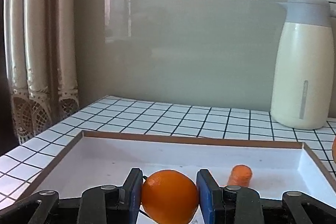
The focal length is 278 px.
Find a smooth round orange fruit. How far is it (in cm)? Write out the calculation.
Pixel: (169, 198)
Endpoints: (142, 185), (195, 211)
Size in pixels = √((195 - 142)² + (211 - 185)²) = 59 px
Real size ≈ 3.0 cm
Depth = focal length · real size / size in pixels = 278 · 3.0 / 59 = 14.1 cm
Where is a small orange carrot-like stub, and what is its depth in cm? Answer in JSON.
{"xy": [240, 174], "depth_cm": 33.1}
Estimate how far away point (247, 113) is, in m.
0.627
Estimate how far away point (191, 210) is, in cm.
13.3
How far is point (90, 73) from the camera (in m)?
0.771
